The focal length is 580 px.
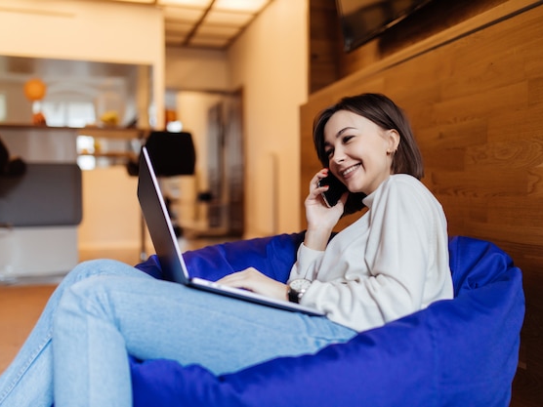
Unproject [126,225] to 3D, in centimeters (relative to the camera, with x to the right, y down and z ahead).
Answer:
(-167, 26, 666)

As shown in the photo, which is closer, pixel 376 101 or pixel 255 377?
pixel 255 377

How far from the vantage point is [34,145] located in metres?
4.76

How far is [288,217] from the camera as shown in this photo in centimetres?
582

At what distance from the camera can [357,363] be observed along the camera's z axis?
1.06 m

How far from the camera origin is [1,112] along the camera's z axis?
596 centimetres

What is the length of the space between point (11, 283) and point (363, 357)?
3.52 m

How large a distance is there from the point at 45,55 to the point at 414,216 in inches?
230

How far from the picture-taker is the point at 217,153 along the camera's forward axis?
28.8ft

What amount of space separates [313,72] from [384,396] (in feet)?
10.1

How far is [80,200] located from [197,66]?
4055 mm

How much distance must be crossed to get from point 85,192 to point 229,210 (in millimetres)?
2227

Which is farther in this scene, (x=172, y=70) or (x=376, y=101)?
(x=172, y=70)

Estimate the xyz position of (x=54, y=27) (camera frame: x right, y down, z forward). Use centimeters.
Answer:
(-231, -187, 616)

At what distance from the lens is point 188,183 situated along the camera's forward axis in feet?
33.6

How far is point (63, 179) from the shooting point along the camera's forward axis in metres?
4.39

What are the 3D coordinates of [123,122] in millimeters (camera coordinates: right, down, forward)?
(-1662, -911, 6502)

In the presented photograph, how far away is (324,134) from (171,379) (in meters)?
0.80

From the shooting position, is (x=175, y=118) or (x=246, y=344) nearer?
(x=246, y=344)

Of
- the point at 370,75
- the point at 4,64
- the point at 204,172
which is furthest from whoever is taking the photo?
the point at 204,172

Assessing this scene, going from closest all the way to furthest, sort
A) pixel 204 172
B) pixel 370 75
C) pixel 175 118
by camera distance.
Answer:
pixel 370 75, pixel 175 118, pixel 204 172

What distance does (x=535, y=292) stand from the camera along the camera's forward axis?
161cm

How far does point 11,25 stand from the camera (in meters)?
6.01
